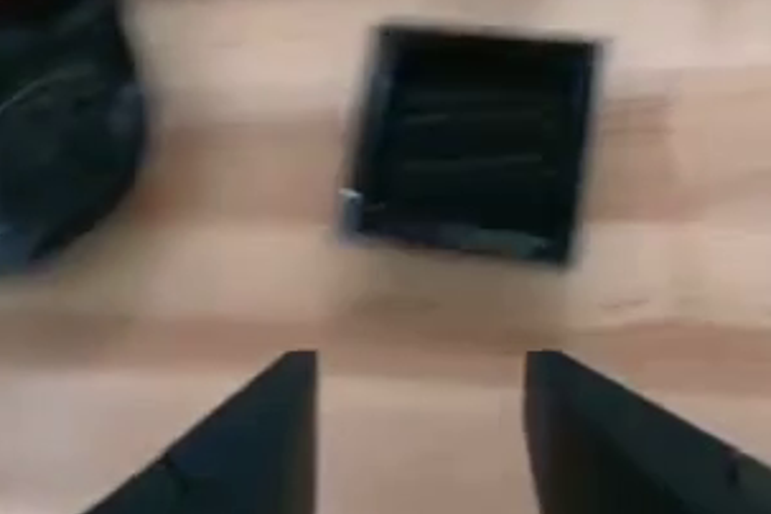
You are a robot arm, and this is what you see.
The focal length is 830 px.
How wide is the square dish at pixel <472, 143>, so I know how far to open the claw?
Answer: Just about 0.061 meters.
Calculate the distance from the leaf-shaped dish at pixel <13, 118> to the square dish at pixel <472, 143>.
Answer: Roughly 0.133 meters in a straight line.
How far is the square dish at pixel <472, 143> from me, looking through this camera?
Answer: It's roughly 0.224 meters from the lens.
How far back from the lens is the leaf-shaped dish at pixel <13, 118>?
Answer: It's 0.241 meters away.
